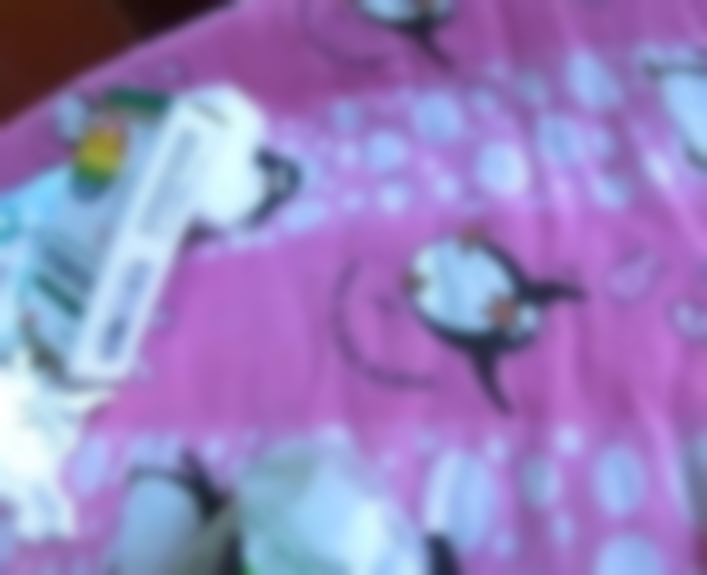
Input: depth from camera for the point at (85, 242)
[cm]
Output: 18.6 centimetres
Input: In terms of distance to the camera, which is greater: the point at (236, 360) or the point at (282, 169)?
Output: the point at (282, 169)
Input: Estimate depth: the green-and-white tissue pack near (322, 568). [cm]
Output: 9.4 centimetres
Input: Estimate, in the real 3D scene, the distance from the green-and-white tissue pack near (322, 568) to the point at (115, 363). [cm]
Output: 13.1 centimetres
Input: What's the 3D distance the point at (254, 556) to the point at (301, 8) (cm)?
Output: 22.7 centimetres
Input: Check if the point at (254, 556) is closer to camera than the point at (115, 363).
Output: yes
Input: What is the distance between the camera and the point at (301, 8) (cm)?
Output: 23.5 centimetres
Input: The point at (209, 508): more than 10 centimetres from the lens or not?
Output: yes
